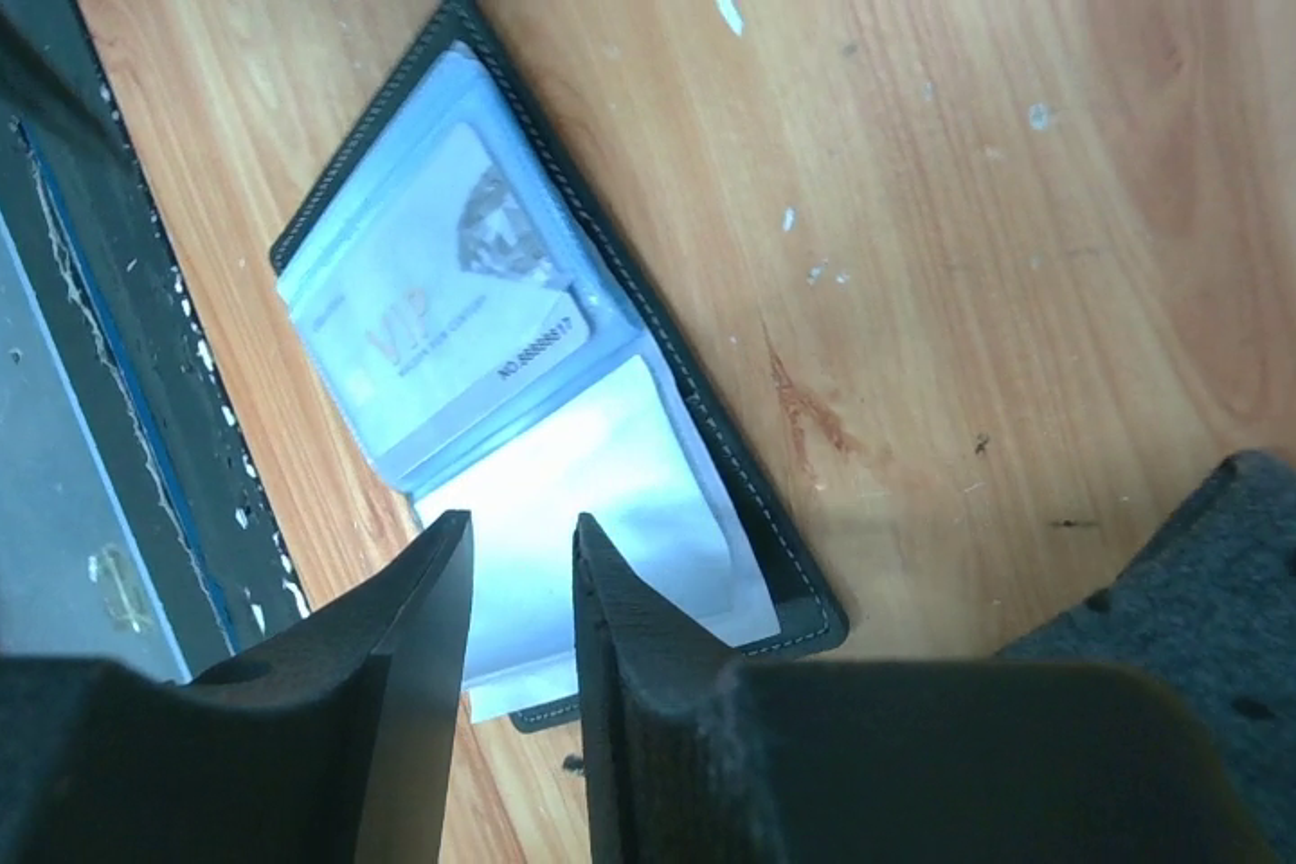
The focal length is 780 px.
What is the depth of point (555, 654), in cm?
17.9
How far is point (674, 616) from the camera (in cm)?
9.3
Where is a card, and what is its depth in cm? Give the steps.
Position in the image: (440, 319)
Edge pixels: (369, 214), (499, 404)
Apparent size = √((499 − 369)² + (404 − 214)²) = 230 px
Physical size ≈ 5.7 cm
Depth = focal length × physical size / apparent size = 780 × 5.7 / 230 = 19.3 cm
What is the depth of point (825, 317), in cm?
14.2
